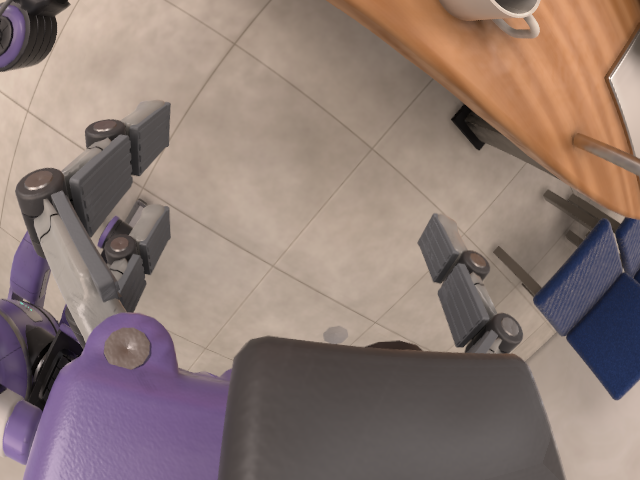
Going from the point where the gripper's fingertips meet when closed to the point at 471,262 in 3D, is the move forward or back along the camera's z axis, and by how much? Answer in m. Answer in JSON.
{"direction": "back", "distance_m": 0.022}

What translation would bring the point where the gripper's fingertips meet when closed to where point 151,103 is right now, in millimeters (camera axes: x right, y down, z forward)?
(-58, -36, -43)

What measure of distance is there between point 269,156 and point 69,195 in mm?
1069

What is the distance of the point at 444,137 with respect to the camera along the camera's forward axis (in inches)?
45.37

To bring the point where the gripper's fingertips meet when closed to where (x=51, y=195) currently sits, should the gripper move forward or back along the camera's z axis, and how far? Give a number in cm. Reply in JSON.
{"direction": "back", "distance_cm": 9.1}

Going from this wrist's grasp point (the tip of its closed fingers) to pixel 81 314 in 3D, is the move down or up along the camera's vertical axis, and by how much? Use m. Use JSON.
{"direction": "down", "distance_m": 0.032}

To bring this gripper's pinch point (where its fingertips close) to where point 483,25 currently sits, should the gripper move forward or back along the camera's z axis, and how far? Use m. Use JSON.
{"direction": "forward", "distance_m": 0.147}

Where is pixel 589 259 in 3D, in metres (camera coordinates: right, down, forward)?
(1.090, 0.079, 1.021)

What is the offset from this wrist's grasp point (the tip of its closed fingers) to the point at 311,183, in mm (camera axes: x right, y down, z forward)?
(-22, -185, 1021)

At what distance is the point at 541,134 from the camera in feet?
1.245

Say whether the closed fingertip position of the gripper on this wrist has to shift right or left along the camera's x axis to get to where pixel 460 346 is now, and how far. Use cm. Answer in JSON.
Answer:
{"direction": "right", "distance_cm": 6.5}

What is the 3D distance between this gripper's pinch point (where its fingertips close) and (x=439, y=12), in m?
0.308

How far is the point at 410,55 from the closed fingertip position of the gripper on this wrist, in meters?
0.299

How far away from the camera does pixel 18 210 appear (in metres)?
1.004

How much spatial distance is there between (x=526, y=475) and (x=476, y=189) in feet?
4.724

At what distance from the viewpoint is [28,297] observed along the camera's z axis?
63.9 centimetres

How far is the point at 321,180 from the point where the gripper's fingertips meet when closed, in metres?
1.040

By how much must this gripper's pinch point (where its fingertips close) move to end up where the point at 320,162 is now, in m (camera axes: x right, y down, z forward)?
(0.010, -0.255, 0.987)

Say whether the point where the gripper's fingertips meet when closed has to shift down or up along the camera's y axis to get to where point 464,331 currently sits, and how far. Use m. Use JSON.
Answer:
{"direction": "down", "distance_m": 0.054}

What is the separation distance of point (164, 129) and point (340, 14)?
3.411ft
